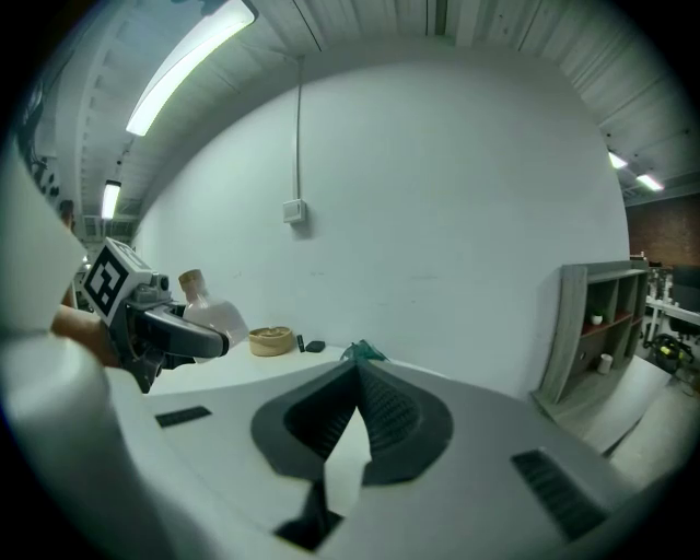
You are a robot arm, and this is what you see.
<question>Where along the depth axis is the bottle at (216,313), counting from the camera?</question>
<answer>14.5 cm.</answer>
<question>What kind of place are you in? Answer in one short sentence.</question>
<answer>You are in an indoor workspace with a plain pale wall and a metal-panelled ceiling.</answer>
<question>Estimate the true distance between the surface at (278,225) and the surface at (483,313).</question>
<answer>95.1 cm.</answer>
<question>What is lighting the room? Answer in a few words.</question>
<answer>Bright ceiling-mounted strip lights</answer>
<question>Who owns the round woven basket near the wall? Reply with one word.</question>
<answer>Unknown</answer>
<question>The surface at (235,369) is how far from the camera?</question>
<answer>51.6 cm.</answer>
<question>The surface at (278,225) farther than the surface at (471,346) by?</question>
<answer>15.3 cm.</answer>
